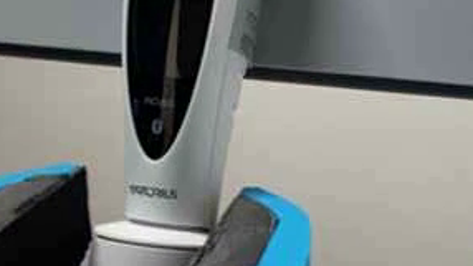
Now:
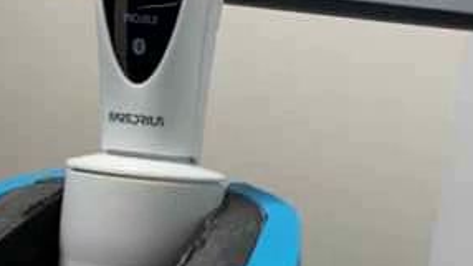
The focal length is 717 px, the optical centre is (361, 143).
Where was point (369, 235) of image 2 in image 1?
out of view
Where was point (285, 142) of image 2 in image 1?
[340, 194]
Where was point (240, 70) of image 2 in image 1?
[297, 124]
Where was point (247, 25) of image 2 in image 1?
hidden
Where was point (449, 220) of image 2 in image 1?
out of view
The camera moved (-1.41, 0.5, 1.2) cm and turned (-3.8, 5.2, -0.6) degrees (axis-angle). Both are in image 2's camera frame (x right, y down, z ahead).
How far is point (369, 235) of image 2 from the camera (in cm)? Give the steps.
Match in image 1: out of view, so can't triangulate
Depth ≈ 87.2 cm
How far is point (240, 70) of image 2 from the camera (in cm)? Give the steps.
Match in image 1: (297, 124)
Lens distortion: small
Without the rotation = (297, 124) rotated by (3.8, -5.2, 0.6) degrees = (231, 75)
Parallax in x = 231 − 240 = -9 px, too small to triangulate
Depth ≈ 86.9 cm
